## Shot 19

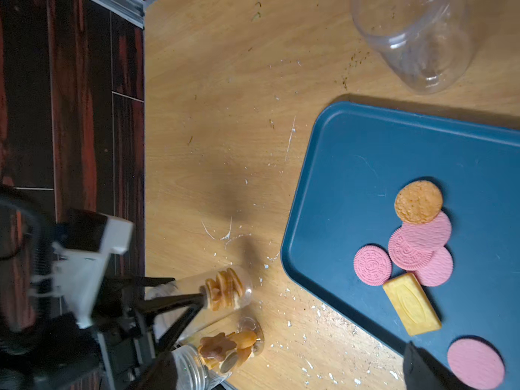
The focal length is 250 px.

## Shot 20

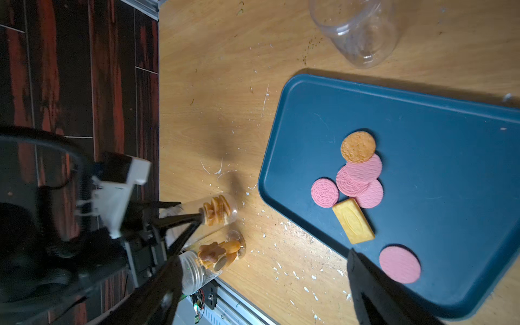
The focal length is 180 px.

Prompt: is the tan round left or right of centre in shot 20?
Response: right

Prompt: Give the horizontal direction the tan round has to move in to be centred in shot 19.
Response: left

